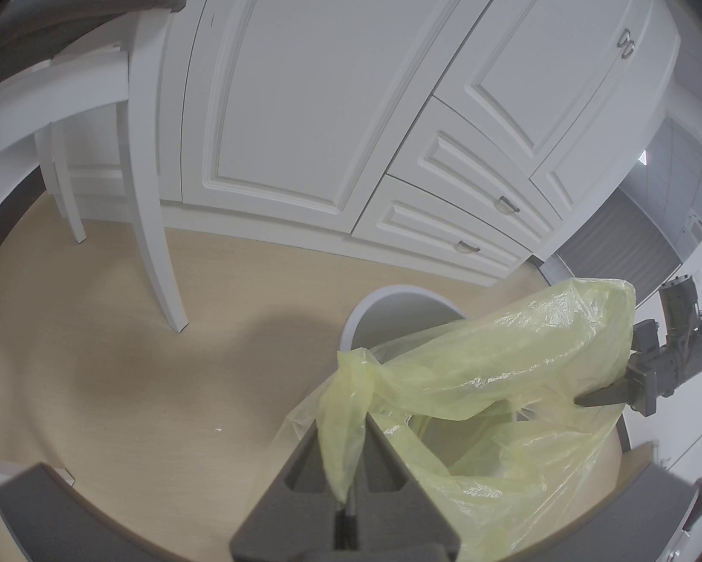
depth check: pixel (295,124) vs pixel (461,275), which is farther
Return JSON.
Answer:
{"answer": "pixel (461,275)"}
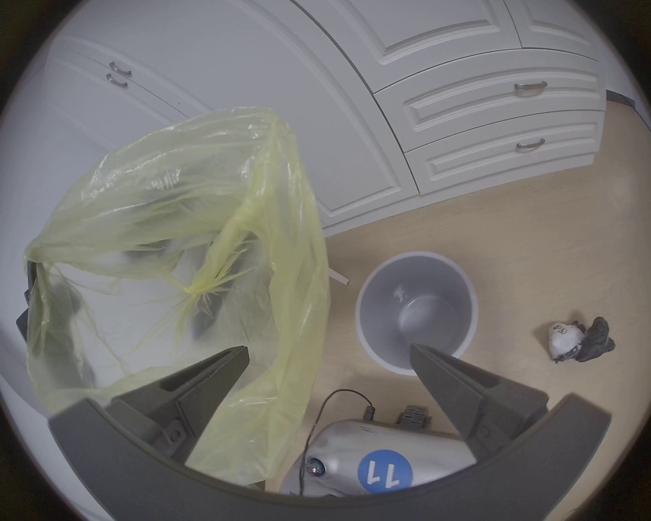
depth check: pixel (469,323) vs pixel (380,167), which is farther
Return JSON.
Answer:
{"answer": "pixel (380,167)"}
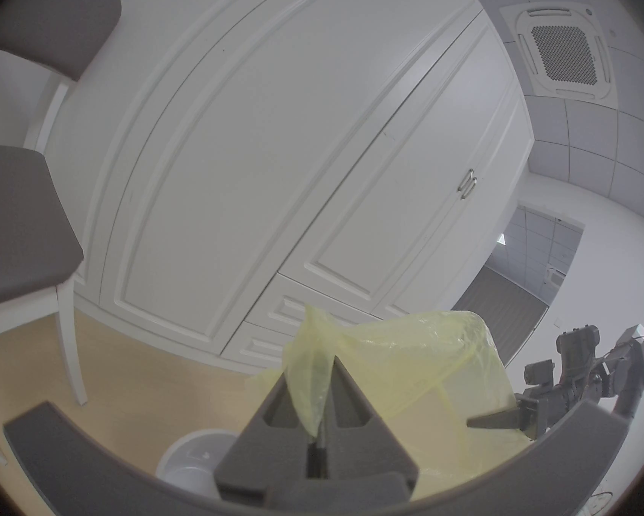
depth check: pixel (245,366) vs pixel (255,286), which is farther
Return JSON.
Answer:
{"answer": "pixel (245,366)"}
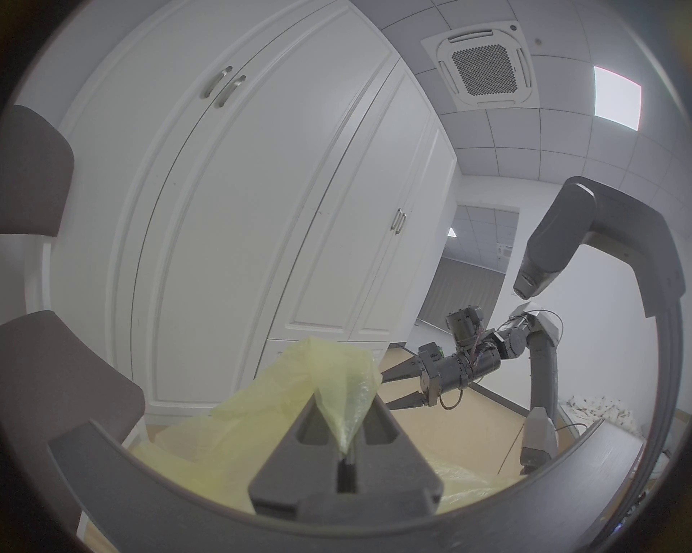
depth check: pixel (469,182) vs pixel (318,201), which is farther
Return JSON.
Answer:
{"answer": "pixel (469,182)"}
